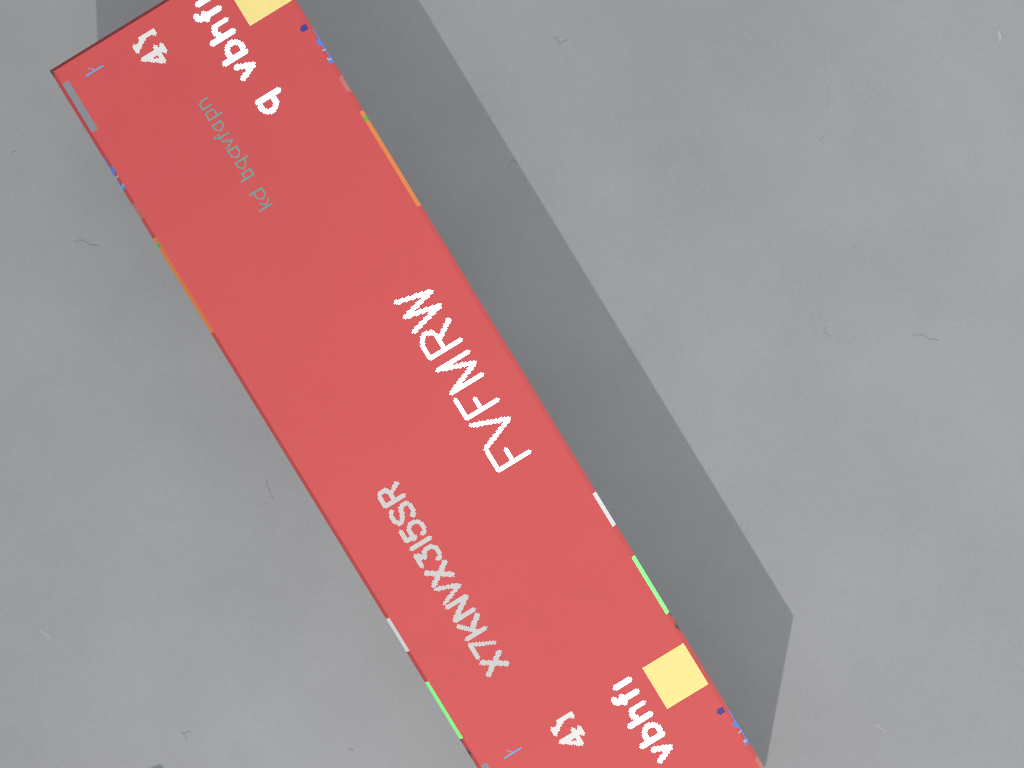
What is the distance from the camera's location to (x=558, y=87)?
0.329m

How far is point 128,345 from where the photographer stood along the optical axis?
0.330 m

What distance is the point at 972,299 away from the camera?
0.329 m

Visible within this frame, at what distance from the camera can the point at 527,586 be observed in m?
0.294

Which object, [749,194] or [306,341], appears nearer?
[306,341]

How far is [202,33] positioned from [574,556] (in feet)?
0.399

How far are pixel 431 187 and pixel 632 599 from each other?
9.8cm

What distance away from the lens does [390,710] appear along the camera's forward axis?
1.086 feet

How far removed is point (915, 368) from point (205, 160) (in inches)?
6.05

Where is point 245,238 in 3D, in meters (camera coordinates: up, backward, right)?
(0.028, -0.293, -0.050)

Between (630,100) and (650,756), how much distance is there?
13.6 cm

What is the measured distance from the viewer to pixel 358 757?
33.1 cm

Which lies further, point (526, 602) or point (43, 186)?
point (43, 186)

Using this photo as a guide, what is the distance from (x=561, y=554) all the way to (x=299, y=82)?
4.03 inches

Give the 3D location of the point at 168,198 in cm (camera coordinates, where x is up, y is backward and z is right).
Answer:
(3.5, -29.3, -6.5)

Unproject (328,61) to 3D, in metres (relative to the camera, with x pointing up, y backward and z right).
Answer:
(0.061, -0.292, -0.035)

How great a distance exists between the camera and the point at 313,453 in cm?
29.4

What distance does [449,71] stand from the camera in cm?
32.8

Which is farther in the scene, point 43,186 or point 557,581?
point 43,186

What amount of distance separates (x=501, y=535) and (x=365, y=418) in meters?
0.034

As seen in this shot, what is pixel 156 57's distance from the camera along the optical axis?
292 mm
